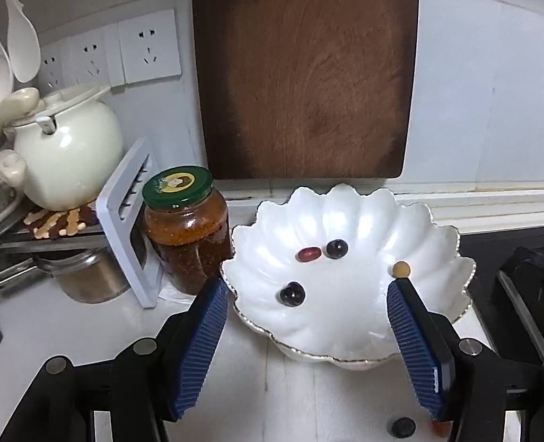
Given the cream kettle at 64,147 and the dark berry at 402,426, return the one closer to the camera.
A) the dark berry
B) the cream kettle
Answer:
A
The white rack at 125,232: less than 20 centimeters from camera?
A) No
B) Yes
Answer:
A
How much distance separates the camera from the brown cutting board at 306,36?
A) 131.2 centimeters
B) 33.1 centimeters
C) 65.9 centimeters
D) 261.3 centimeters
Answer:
B
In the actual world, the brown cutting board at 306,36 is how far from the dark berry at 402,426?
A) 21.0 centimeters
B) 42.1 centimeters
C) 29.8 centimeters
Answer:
B
